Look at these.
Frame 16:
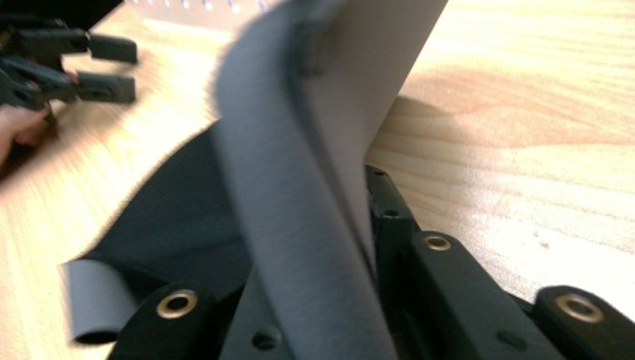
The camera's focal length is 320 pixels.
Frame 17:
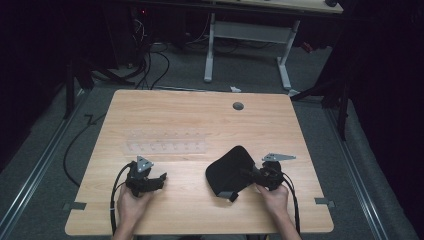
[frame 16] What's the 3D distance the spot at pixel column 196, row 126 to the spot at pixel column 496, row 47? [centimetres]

19.4 cm

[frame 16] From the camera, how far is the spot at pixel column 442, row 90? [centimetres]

16.6 cm

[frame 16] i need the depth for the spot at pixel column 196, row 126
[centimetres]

23.3 cm

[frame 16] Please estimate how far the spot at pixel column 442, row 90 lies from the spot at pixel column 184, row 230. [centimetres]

15.1 cm

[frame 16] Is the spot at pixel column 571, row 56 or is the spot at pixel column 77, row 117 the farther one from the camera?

the spot at pixel column 77, row 117

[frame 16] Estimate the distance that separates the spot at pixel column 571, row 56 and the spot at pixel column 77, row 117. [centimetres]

39.7 cm

